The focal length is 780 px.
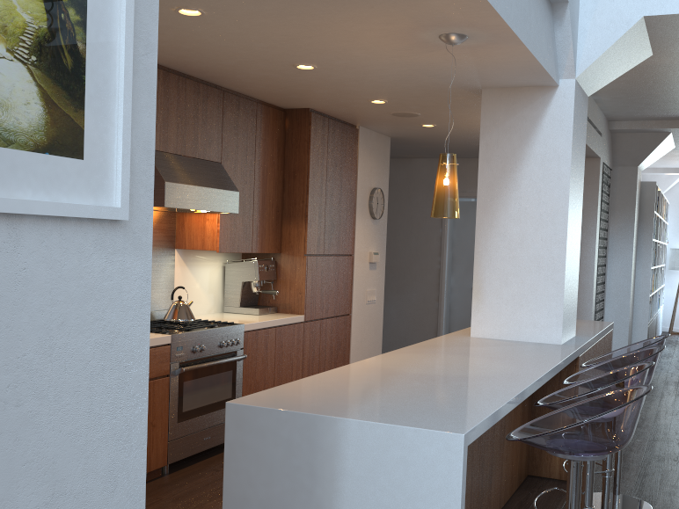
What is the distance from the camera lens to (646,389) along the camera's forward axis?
2573 mm

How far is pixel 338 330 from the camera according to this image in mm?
6815

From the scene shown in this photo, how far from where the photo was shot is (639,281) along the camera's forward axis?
1015 cm

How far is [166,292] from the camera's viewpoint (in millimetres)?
5607

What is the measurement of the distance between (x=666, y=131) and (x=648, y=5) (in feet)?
15.5

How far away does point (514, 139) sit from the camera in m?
5.03

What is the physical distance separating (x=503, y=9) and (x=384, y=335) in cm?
645

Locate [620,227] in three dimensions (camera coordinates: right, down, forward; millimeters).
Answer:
(3527, -344, 9642)

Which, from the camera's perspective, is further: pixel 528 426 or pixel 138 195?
pixel 528 426

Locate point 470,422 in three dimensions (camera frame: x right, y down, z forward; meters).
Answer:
(0.45, 0.58, 2.64)

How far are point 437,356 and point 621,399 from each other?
151 cm

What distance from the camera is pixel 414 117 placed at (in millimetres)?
6412

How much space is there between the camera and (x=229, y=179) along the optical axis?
214 inches

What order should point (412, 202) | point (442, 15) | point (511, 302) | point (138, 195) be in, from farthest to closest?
point (412, 202) > point (511, 302) > point (442, 15) > point (138, 195)

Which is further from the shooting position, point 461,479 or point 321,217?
point 321,217

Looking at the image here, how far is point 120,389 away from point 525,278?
399 cm

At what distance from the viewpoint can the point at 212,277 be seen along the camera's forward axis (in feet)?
20.0

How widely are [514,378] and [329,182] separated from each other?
332 cm

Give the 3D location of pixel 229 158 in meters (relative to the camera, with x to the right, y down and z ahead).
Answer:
(-0.77, -0.68, 5.61)

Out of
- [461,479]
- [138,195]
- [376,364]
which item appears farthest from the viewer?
[376,364]

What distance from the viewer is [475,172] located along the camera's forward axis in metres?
9.15

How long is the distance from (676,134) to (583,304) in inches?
95.8

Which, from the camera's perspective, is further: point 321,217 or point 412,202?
point 412,202
